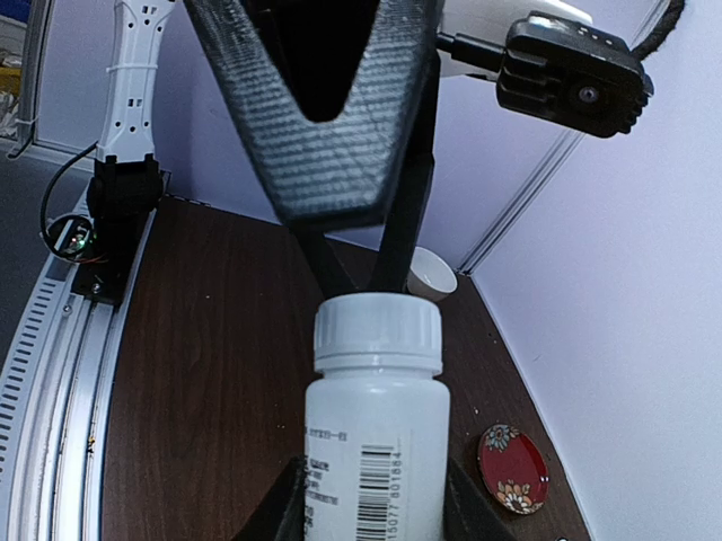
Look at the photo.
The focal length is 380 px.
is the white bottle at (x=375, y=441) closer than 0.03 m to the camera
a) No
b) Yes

a

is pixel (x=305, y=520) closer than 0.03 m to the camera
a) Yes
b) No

b

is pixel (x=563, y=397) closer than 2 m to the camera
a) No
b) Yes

b

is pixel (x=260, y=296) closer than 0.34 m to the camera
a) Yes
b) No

b

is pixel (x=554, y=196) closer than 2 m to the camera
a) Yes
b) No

a

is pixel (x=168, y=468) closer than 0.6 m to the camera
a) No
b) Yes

b

